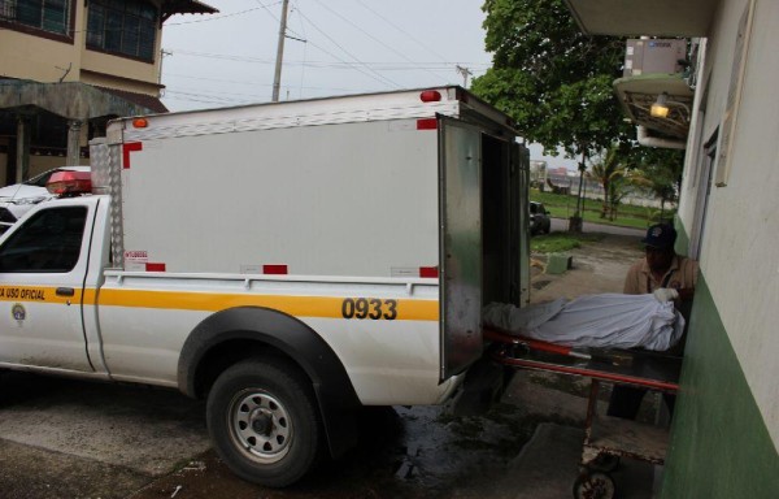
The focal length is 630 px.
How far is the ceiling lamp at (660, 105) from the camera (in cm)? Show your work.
Edge pixels: (661, 93), (661, 118)
True span ≈ 37.5 cm
Span in the image = 118 - 93 = 25 px
Distance = focal length × true span / span in the image = 630 × 37.5 / 25 = 945.0 cm
